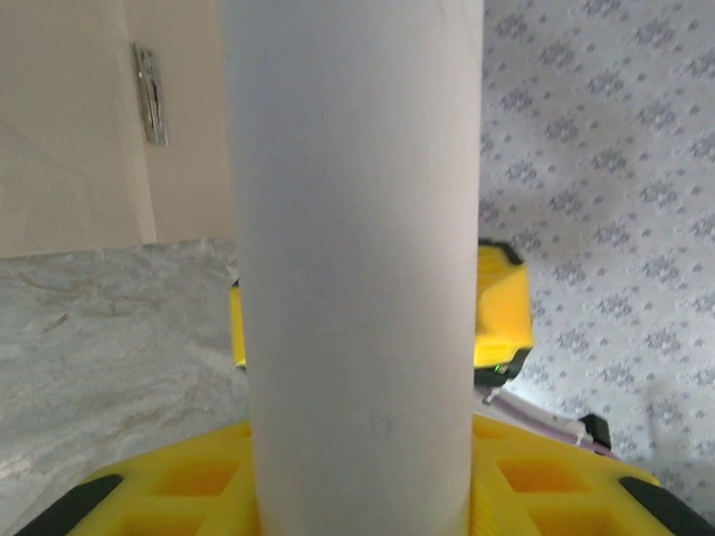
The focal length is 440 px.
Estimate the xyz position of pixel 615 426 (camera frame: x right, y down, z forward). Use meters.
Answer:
(0.421, 0.263, 0.724)

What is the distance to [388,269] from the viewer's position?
0.160 ft

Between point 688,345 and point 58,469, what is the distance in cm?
81.6

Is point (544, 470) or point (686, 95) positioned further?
point (686, 95)

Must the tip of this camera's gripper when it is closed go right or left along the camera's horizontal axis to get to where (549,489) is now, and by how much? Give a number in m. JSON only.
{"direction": "right", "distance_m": 0.028}

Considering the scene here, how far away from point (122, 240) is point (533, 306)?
623 mm

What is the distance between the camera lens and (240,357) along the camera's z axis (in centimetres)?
18.1

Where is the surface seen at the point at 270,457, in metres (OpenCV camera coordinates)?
(-0.012, 0.025, 0.057)

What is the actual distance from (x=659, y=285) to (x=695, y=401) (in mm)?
191

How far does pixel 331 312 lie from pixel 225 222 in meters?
0.546

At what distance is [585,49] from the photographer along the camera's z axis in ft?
2.170

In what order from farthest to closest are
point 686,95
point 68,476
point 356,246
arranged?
point 686,95 → point 68,476 → point 356,246

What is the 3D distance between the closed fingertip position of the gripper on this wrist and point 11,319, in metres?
0.358

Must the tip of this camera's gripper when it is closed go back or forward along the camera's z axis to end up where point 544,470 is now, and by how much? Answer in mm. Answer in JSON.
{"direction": "back", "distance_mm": 24}

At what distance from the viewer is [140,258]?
0.440m

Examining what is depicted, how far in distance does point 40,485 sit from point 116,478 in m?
0.383

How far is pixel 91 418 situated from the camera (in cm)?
38.4

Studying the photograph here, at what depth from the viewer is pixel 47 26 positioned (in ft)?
1.199

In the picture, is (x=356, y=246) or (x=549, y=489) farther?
(x=549, y=489)

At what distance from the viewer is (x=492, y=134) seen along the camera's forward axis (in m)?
0.727

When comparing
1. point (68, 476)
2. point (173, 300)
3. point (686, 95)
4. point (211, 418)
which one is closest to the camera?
point (68, 476)

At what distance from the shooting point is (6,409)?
0.323 meters

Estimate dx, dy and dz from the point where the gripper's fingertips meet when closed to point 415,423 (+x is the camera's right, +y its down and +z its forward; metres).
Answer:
(0.005, -0.016, -0.040)

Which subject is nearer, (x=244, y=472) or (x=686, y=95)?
(x=244, y=472)

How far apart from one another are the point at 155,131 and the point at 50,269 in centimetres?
18.6

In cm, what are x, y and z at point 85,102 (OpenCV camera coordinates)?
(-25.2, -15.1, 39.3)

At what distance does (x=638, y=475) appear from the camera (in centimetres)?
6.3
